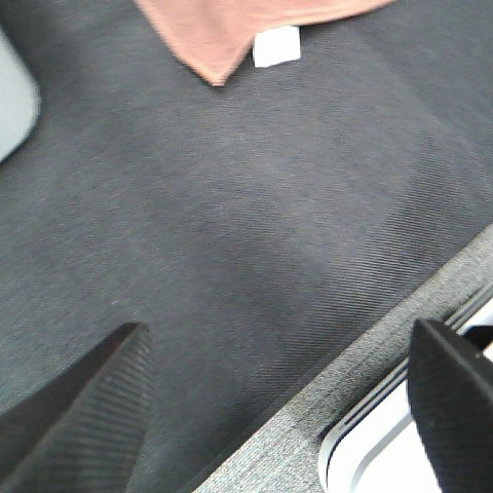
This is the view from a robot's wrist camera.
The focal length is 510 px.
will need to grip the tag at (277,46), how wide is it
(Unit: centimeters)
Roughly 3.5 cm.
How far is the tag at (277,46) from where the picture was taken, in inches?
Estimated at 14.5 in.
